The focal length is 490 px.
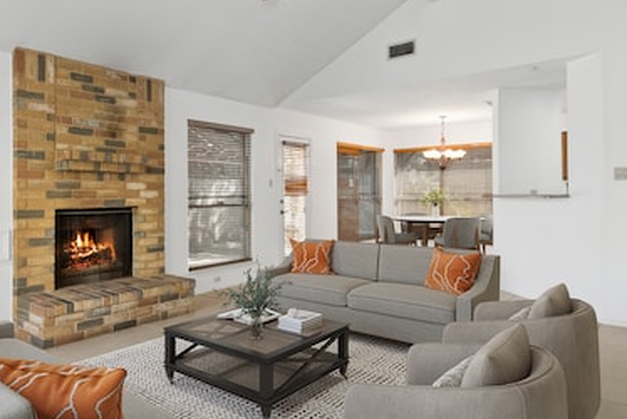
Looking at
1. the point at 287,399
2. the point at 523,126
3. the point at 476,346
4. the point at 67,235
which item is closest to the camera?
the point at 476,346

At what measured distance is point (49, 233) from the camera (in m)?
4.25

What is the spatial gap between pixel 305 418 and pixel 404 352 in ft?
4.69

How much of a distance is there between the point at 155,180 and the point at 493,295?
3507 mm

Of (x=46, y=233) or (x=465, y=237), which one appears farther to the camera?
(x=465, y=237)

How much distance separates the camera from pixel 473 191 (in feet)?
30.6

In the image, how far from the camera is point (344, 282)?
15.0 feet

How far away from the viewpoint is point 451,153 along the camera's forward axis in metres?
8.99

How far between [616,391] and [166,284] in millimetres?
3696

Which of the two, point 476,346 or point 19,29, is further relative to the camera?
point 19,29

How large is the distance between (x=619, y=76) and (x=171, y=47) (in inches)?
170

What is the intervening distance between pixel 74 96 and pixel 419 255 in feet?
11.7

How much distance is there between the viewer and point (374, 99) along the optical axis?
701 centimetres

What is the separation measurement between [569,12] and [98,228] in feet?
17.1

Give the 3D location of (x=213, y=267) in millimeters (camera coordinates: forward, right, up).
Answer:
(6165, -1297, -735)

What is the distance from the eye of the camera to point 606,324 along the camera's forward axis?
5.20 metres

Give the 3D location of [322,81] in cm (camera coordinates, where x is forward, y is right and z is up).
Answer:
(681, 9, 178)

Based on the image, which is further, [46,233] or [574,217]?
[574,217]

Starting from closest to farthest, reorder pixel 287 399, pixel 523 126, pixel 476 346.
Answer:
pixel 476 346
pixel 287 399
pixel 523 126

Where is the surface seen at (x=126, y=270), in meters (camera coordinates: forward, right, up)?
(5.09, -2.03, -0.66)

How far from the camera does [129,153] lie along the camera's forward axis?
4968 mm

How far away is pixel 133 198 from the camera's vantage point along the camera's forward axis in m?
5.05

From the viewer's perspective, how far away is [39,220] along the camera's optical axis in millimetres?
4184
